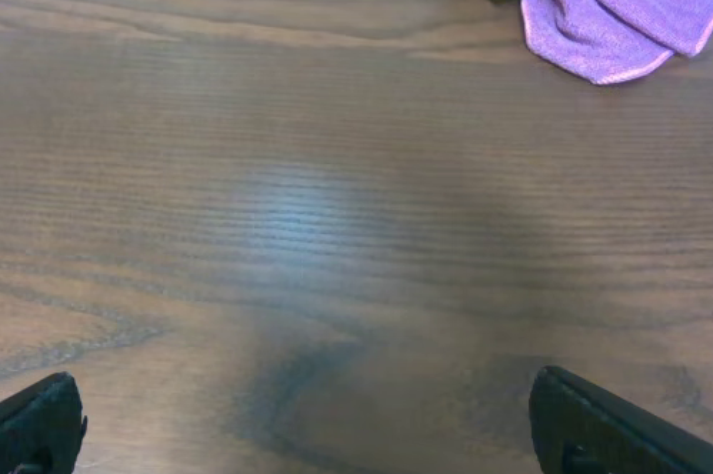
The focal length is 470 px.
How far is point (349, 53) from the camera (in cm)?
27.7
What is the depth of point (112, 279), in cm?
20.2
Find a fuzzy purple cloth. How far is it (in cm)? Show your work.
Pixel: (606, 29)
Edge pixels: (526, 32), (710, 32)
Size in the image = 710 - 526 = 184 px
Physical size ~ 10.7 cm
Depth = focal length * physical size / size in the image = 470 * 10.7 / 184 = 27.3 cm
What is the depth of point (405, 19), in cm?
29.5
